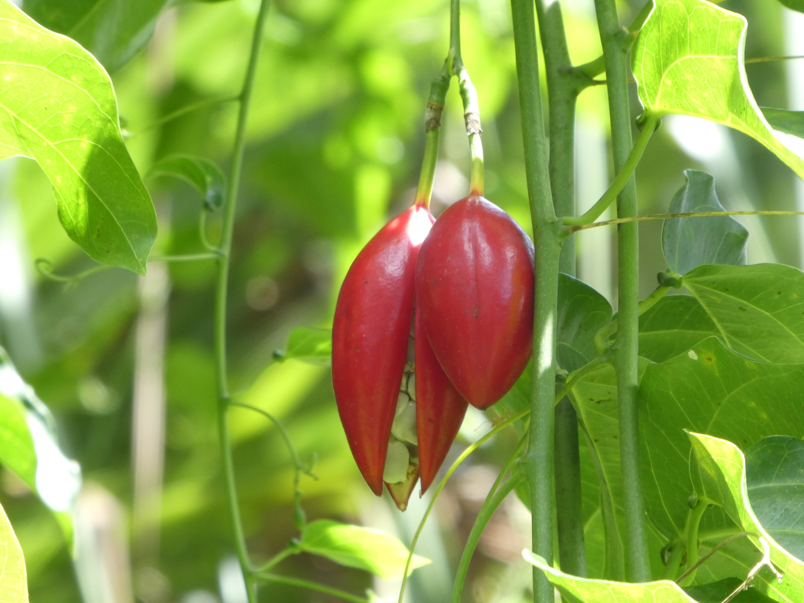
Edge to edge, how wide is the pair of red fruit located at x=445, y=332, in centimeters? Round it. 5 centimeters
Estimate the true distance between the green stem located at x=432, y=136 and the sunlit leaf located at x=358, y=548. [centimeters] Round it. 16 centimeters
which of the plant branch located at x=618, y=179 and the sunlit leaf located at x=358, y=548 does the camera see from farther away The sunlit leaf
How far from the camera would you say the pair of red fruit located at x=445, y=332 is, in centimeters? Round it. 32 centimeters
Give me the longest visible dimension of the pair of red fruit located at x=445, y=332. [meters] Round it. 0.08 meters
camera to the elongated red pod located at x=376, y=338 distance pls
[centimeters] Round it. 33 centimeters
